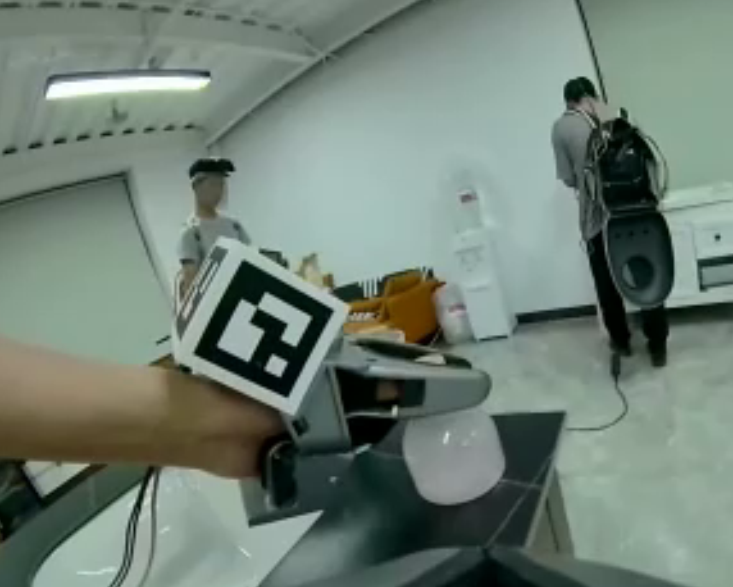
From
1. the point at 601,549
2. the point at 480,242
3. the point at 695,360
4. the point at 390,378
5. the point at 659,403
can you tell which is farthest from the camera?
the point at 480,242

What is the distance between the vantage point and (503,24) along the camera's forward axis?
7.771 ft

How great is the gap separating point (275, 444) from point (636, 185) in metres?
1.643

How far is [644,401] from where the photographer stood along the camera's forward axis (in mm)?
1284

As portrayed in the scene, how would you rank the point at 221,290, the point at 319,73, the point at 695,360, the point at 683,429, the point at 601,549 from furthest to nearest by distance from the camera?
the point at 319,73, the point at 695,360, the point at 683,429, the point at 601,549, the point at 221,290

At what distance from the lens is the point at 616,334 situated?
169.0 centimetres

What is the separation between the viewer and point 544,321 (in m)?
2.680

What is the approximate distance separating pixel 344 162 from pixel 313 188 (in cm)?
44.0

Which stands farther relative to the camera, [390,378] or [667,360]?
[667,360]

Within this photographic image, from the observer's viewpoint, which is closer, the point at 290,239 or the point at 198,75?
the point at 198,75

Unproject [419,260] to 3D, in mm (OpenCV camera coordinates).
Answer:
(432, -286, 3287)

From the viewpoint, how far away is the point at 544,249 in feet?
8.473

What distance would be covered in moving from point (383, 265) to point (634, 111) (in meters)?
2.343

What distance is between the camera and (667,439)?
1.021m

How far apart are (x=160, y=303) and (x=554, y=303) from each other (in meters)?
3.737

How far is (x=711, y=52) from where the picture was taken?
5.419 ft

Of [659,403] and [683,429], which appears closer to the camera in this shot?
[683,429]

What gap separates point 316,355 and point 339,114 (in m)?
3.555

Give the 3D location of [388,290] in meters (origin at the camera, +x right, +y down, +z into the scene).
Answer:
(0.157, -0.021, 2.918)

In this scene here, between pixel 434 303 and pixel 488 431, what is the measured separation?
9.340 feet

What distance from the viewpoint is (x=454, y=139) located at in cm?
280.9

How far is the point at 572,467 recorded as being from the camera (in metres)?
1.130

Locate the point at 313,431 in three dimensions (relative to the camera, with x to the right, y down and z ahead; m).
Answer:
(-0.030, 0.073, 0.204)
